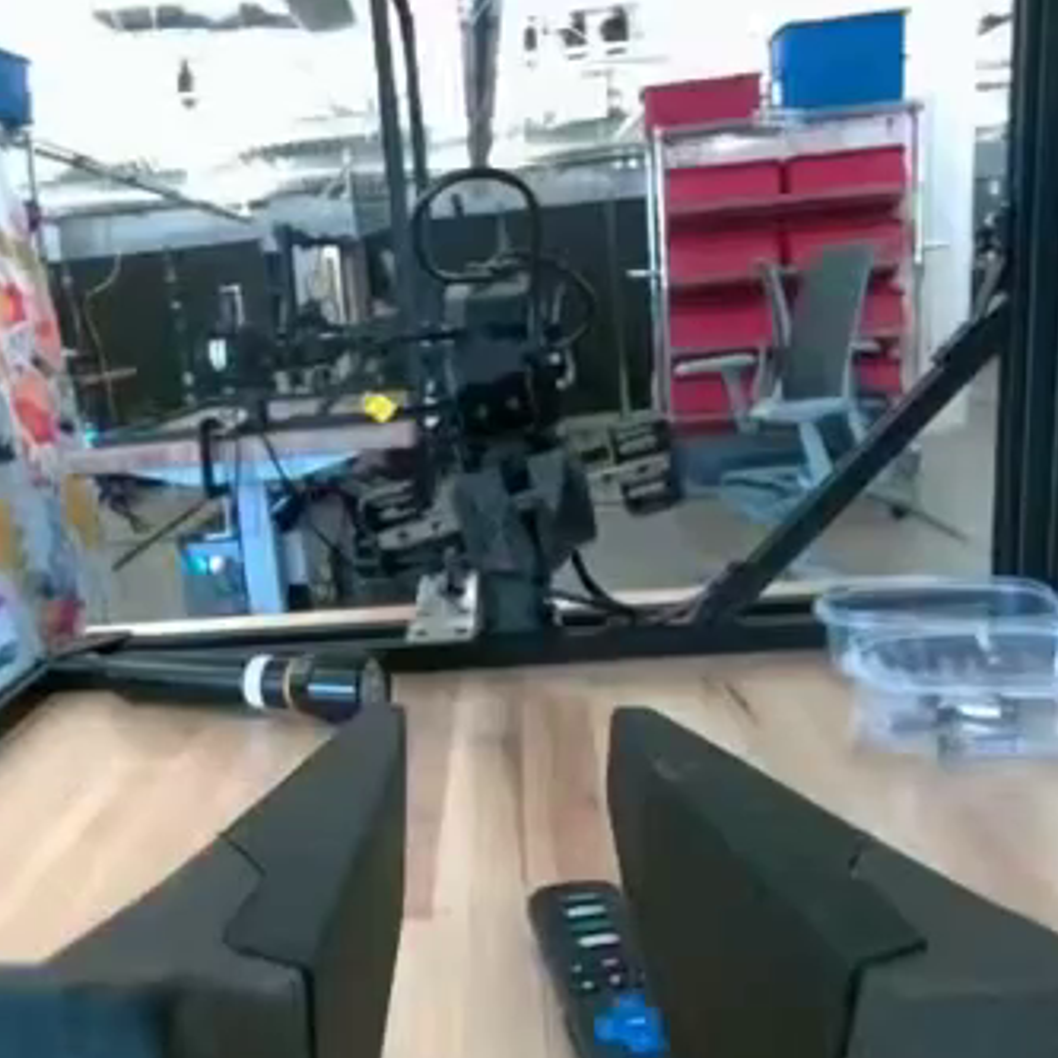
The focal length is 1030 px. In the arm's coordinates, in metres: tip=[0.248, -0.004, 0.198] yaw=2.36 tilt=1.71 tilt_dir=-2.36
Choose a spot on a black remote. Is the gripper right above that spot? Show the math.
Black remote: pixel (576, 910)
Going straight down, the gripper lands: below the picture
Error right in the picture ~ 0.034 m
Error up in the picture ~ 0.281 m
Picture right, in the arm's axes = (cos(yaw), sin(yaw)) = (cos(2.36), sin(2.36)) = (-0.710, 0.704)
Picture up, in the arm's axes = (-sin(yaw), cos(yaw)) = (-0.704, -0.710)
Move = error right * picture right + error up * picture up = 0.034 * (-0.710, 0.704) + 0.281 * (-0.704, -0.710) = (-0.222, -0.176) m
Goal = tip + move = (0.248, -0.004) + (-0.222, -0.176) = (0.026, -0.180) m
Distance to move = sqrt((-0.222)**2 + (-0.176)**2) = 0.283 m
Lined up (within 0.02 m)? 0.283 >= 0.02, so no
